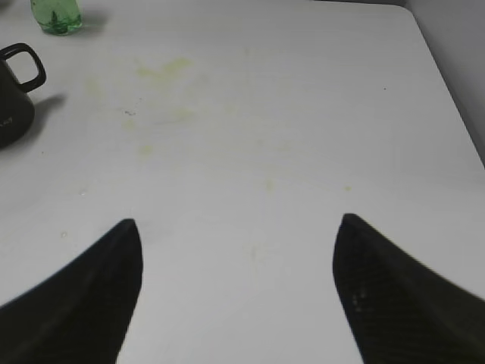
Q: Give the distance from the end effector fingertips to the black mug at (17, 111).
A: 36.8 cm
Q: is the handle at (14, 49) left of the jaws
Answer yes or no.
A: yes
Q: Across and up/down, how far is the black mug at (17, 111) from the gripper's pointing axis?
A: 22.7 cm left; 3.5 cm down
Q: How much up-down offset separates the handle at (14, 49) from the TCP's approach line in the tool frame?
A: 2.5 cm up
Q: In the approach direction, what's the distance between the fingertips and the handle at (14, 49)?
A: 30.7 cm
